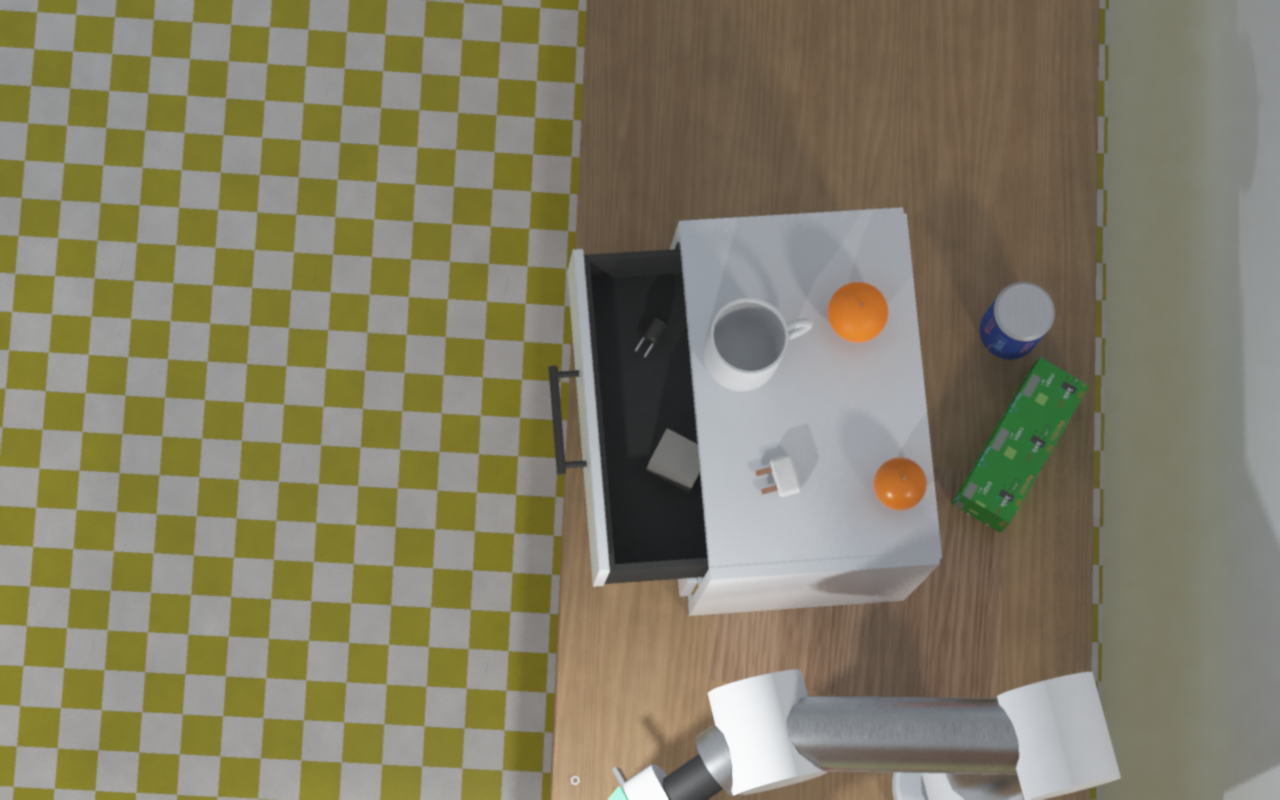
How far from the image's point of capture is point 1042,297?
410.9cm

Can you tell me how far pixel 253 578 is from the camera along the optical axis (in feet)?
15.51

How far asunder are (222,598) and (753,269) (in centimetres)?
114.6

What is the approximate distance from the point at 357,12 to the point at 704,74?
2.753 feet

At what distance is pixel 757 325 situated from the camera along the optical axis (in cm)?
390.9

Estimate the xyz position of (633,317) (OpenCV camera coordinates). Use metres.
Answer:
(-0.008, -0.098, 4.030)

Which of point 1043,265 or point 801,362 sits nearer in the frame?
point 801,362

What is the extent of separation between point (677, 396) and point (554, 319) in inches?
33.52

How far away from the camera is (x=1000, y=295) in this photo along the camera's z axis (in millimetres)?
4108

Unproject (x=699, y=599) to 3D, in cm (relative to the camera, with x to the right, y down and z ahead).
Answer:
(7.0, 23.4, 398.1)

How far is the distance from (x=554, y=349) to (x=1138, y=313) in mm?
824

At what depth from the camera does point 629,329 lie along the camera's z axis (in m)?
4.03

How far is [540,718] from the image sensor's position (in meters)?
4.72

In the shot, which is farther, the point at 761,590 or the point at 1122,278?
the point at 1122,278

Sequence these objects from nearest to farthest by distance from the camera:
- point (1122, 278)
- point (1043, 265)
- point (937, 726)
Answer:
point (937, 726) → point (1043, 265) → point (1122, 278)

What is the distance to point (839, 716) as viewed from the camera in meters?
3.73

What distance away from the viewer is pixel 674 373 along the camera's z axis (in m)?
4.02
